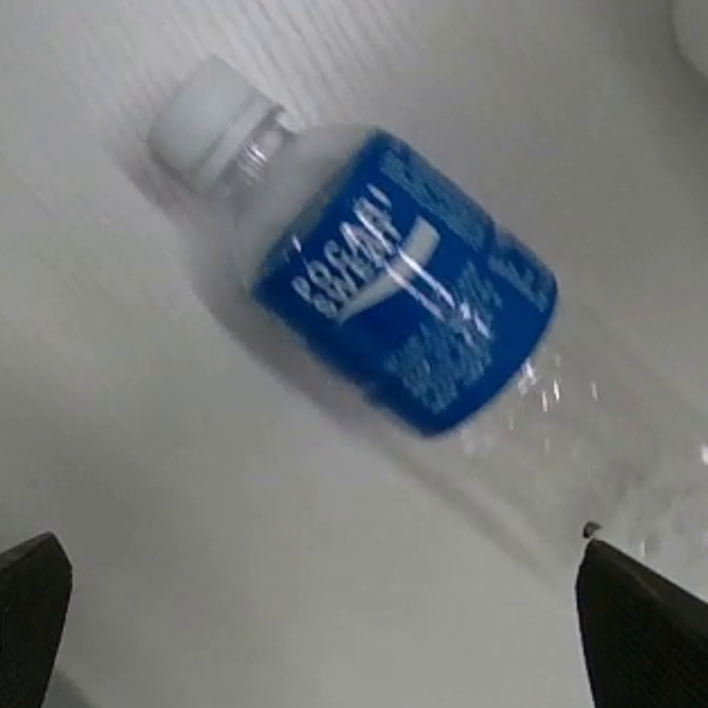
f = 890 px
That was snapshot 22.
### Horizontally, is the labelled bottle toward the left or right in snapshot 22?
Right

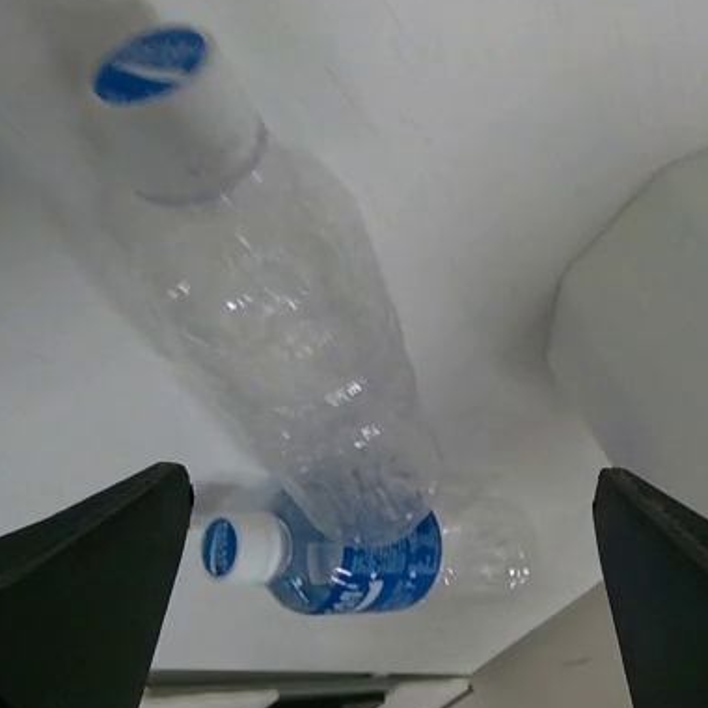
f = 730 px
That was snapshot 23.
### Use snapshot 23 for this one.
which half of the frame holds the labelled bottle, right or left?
Left

